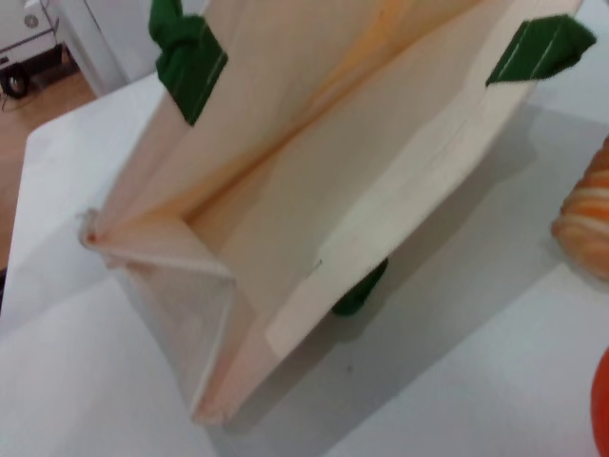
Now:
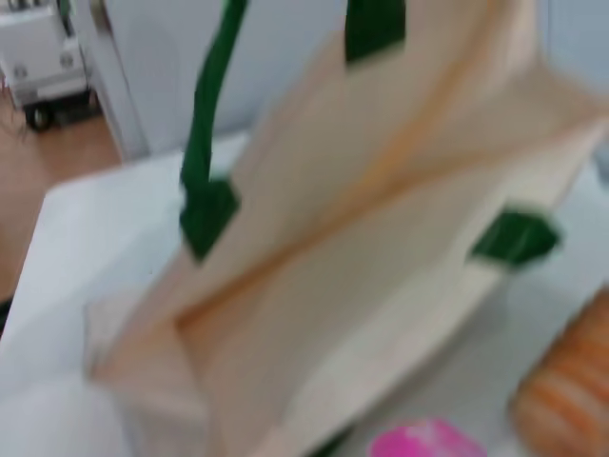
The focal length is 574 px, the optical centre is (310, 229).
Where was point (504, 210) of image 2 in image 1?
[524, 23]
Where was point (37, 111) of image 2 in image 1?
[12, 78]
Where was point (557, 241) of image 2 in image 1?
[590, 42]
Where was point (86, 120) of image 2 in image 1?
[62, 79]
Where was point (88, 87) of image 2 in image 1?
[57, 41]
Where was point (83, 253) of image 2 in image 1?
[74, 184]
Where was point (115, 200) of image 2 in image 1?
[99, 128]
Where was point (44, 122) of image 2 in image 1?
[20, 87]
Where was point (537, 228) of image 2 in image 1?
[566, 28]
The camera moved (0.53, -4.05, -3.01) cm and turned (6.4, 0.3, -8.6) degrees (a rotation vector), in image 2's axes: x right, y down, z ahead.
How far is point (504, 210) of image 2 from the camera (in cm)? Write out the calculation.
Same point in image 1: (524, 23)
Lens distortion: small
With the camera's turn undone = (524, 23) rotated by (-6.4, -0.3, 8.6) degrees = (537, 125)
Parallax in y = 125 − 210 = -85 px
Pixels from centre = 125 − 229 = -104 px
Depth = (focal length × move down − pixels from centre × move ahead) ÷ parallax = (574 × (-4.05) − (-104) × (-3.01)) ÷ (-85) = (-2324.7 − 313.04) ÷ (-85) = -2637.74 ÷ (-85) = 31.0 cm
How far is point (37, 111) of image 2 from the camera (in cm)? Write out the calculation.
Same point in image 1: (12, 78)
Lens distortion: small
With the camera's turn undone = (12, 78) rotated by (-6.4, -0.3, 8.6) degrees = (37, 103)
Parallax in y = 103 − 111 = -8 px, too small to triangulate
Estimated depth ≈ 287.8 cm
